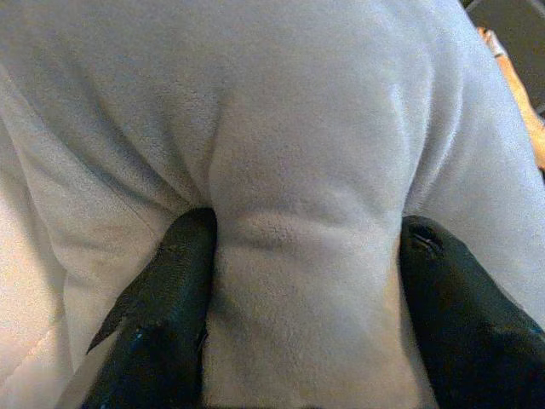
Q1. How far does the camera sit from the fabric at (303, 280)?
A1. ~71 millimeters

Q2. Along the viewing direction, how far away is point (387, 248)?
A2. ~82 millimeters

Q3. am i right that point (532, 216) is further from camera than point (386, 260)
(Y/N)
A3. Y

